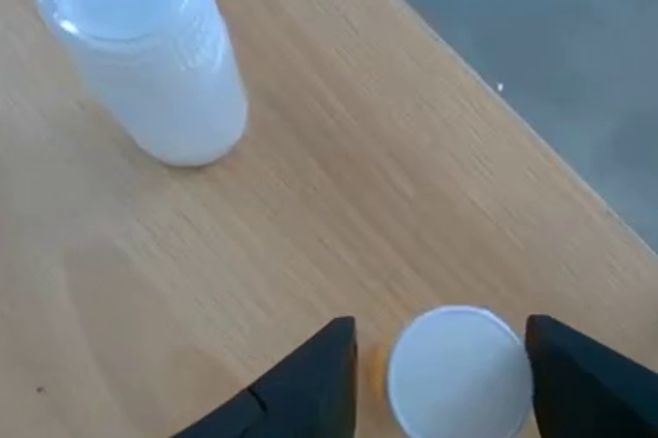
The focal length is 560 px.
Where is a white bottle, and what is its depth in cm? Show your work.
Location: (129, 9)
Opposite edges: (78, 67), (220, 15)
Apparent size = sqrt((220 - 78)**2 + (67 - 15)**2) = 151 px
Real size ~ 3.1 cm
Depth = focal length * real size / apparent size = 560 * 3.1 / 151 = 11.5 cm
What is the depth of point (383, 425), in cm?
15.4
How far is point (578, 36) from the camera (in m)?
1.35
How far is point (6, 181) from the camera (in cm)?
15.1
